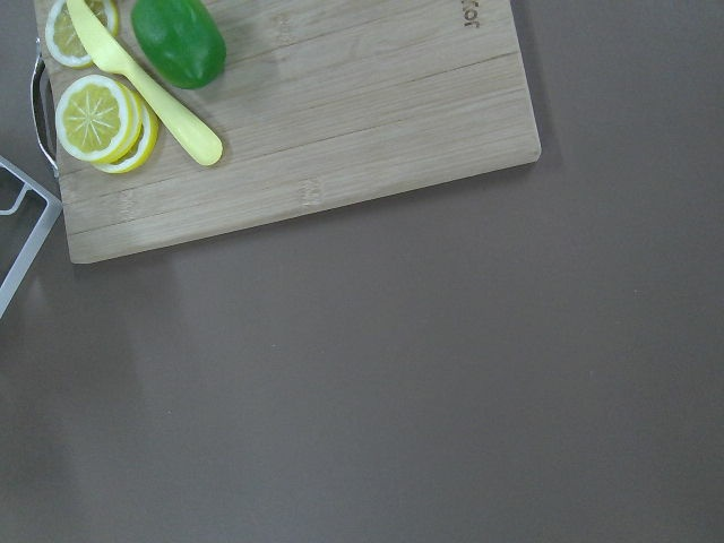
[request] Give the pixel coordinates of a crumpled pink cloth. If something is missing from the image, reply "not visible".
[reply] not visible
[request] Distance of the surface at (571, 100) relative to the surface at (197, 411)? Reply in plain English.
[reply] It comes to 32.0 cm.
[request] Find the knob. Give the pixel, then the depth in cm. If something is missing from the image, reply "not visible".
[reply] not visible
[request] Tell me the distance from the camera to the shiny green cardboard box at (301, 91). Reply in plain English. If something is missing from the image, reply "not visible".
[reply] not visible
[request] For my depth test, please say which of the surface at (15, 462) and the surface at (337, 505) is the farther object. Reply in plain English.
[reply] The farther one is the surface at (15, 462).
